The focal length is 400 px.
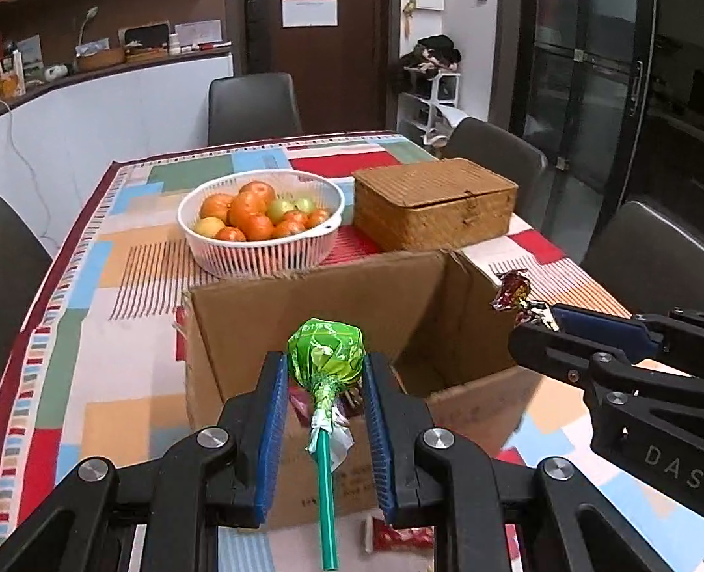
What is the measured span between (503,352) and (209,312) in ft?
0.76

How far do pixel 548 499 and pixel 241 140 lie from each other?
1631 mm

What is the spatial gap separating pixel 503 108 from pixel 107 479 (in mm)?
2070

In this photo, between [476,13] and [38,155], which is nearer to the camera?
[38,155]

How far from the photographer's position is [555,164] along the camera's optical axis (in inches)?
63.02

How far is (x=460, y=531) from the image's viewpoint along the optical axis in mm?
55

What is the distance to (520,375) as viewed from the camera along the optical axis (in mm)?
229

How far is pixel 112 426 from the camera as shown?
33.2 cm

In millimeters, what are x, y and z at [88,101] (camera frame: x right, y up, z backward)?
(-1212, 845, -1408)

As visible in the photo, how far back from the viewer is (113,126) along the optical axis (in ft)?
5.01

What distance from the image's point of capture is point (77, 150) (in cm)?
151.7

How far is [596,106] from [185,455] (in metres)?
1.73

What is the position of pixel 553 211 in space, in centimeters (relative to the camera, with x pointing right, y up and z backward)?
(95.3, 33.7, -169.4)

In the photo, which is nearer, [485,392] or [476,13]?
[485,392]

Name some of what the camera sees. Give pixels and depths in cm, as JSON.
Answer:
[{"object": "open brown cardboard box", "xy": [270, 308], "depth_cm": 31.2}, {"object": "patchwork tablecloth", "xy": [121, 393], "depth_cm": 36.7}]

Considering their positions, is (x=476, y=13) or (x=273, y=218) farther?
(x=476, y=13)

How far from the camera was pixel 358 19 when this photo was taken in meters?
1.99

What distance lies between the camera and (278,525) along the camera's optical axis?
0.27 metres
